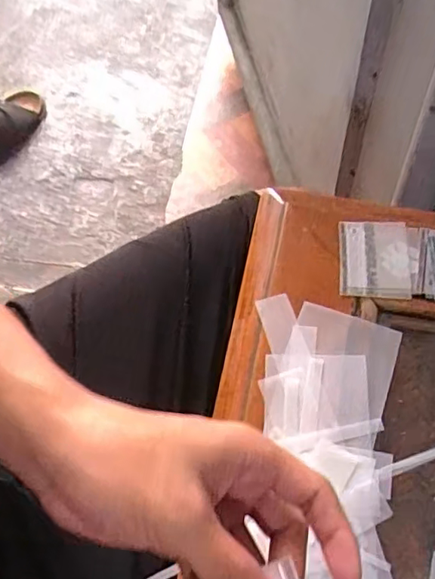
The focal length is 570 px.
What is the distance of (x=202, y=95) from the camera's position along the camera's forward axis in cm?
139.4

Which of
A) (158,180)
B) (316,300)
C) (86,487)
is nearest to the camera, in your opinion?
(86,487)

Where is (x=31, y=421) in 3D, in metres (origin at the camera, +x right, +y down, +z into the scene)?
(-0.078, 0.056, 0.241)

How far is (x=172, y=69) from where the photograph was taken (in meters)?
1.44

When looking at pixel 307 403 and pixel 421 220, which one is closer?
pixel 307 403

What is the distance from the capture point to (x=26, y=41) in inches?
58.40

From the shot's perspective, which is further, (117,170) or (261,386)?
(117,170)

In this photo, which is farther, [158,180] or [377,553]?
[158,180]

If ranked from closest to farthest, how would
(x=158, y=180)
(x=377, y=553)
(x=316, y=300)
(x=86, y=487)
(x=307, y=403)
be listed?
(x=86, y=487) → (x=377, y=553) → (x=307, y=403) → (x=316, y=300) → (x=158, y=180)

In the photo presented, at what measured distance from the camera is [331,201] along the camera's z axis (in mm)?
455

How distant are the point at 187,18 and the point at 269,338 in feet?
4.26

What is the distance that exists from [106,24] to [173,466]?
1452 millimetres

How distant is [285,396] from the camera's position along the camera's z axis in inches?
14.58

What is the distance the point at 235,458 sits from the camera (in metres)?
0.25

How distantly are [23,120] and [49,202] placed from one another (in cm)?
21.9

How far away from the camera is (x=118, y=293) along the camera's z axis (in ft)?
1.61

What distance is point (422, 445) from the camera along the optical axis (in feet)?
1.18

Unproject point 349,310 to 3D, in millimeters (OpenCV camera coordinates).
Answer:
(95, 16, 404)

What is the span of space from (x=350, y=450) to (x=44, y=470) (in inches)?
7.60

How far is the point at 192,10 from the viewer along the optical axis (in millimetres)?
1522

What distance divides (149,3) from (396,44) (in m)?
1.12

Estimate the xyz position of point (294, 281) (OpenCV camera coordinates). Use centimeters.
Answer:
(5.7, -0.5, 41.5)

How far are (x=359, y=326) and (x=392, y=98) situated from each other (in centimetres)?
39.0
